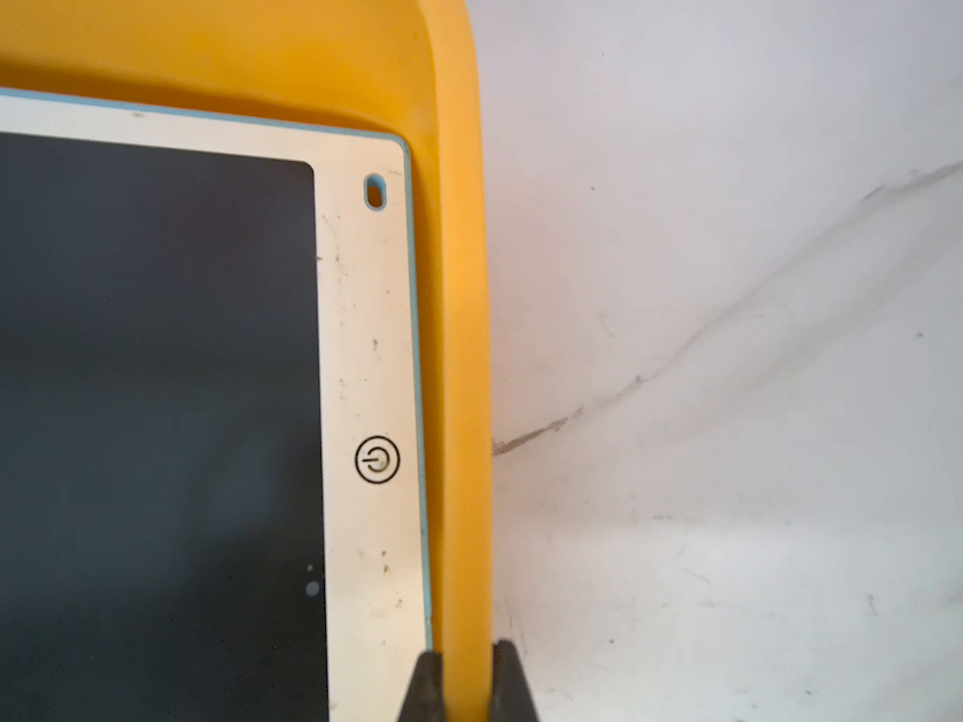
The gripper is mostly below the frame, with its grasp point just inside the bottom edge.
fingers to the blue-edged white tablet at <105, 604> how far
about 3.3 inches
